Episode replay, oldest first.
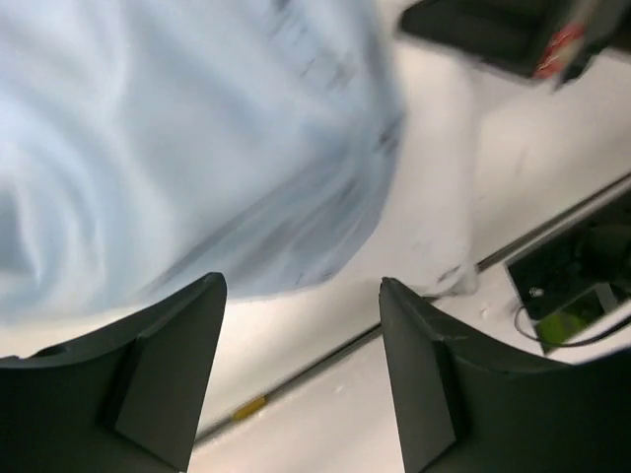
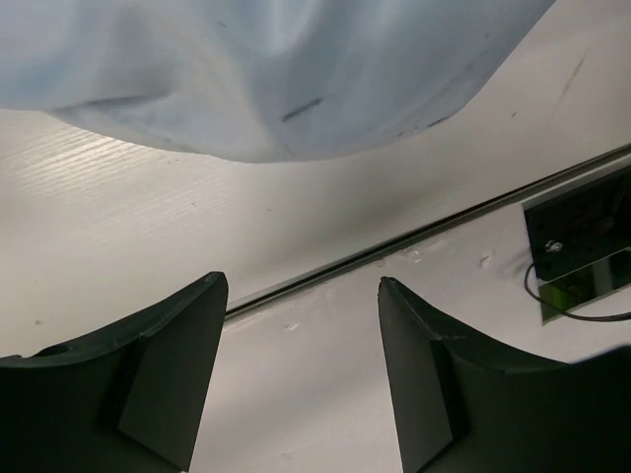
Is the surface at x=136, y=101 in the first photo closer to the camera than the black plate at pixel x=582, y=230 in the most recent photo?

Yes

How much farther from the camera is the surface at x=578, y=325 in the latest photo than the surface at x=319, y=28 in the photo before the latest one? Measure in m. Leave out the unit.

0.193

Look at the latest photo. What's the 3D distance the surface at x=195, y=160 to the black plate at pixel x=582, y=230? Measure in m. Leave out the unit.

0.331

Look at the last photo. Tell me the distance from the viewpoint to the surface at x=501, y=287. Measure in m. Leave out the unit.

0.351

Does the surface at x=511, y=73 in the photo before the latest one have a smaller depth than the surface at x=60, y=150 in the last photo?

Yes

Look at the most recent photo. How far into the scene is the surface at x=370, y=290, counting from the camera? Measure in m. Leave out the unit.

0.332

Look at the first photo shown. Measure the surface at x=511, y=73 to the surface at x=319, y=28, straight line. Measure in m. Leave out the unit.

0.104

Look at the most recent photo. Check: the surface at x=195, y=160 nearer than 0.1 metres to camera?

No

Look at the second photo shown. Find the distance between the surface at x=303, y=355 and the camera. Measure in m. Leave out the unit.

0.341

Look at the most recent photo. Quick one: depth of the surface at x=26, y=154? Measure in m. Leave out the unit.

0.267

